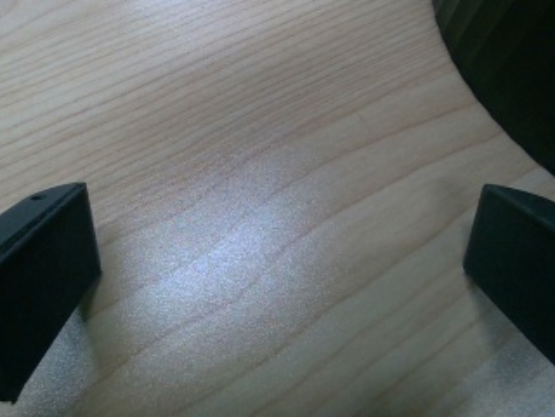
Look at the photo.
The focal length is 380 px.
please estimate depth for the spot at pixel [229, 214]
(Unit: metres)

0.101m

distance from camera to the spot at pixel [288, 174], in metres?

0.107m

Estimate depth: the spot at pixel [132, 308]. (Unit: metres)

0.090m

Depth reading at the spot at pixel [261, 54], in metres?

0.123m

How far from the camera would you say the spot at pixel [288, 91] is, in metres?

0.118m

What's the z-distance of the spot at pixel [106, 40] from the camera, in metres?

0.121m

